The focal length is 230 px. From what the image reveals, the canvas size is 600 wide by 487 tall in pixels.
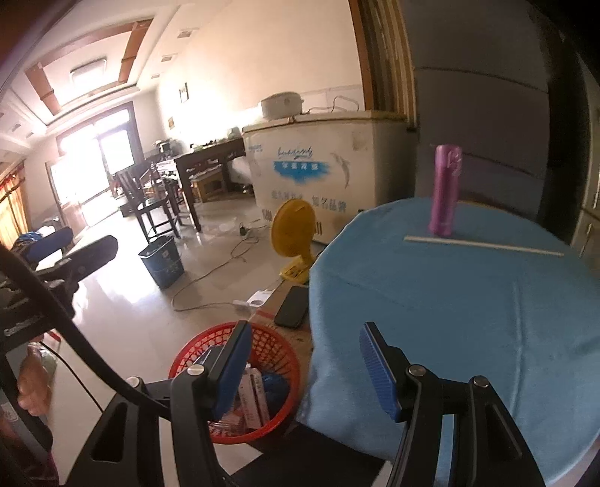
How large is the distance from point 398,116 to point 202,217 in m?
2.263

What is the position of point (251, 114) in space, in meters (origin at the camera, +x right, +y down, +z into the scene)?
(-0.585, -1.740, 2.262)

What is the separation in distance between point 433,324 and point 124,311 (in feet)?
5.938

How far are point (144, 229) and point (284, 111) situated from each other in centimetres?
176.5

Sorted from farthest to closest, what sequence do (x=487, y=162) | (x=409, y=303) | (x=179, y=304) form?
(x=179, y=304) > (x=487, y=162) > (x=409, y=303)

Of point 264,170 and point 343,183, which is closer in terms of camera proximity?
point 343,183

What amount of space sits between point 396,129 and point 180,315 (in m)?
1.694

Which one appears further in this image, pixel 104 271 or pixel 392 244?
pixel 104 271

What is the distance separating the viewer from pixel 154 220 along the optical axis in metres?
2.431

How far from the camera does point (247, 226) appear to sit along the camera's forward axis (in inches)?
82.40

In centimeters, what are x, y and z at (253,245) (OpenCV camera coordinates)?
(-37.7, -12.7, 177.5)

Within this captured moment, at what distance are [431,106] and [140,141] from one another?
17.496ft

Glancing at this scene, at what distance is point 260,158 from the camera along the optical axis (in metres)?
1.514

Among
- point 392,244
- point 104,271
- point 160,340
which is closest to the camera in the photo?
point 392,244

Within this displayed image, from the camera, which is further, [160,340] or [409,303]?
[160,340]

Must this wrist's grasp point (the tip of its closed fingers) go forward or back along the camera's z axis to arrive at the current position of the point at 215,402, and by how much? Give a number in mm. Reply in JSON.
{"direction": "back", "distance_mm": 64}

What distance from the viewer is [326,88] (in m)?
1.558

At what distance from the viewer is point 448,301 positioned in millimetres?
317

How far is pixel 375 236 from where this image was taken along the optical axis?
1.652 feet

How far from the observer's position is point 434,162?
0.755 m

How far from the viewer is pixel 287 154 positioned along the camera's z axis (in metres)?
1.339

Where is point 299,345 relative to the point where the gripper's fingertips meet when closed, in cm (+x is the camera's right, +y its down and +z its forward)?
(-0.6, 15.5, 37.4)

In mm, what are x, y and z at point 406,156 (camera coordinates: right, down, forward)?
(704, -709, 1311)

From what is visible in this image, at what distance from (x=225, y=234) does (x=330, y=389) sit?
1968 millimetres

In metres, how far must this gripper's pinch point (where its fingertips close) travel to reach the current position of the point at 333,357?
0.174

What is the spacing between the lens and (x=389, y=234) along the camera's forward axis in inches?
19.97

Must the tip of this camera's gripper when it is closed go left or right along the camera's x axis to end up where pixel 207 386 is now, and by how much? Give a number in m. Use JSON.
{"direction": "left", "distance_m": 0.036}
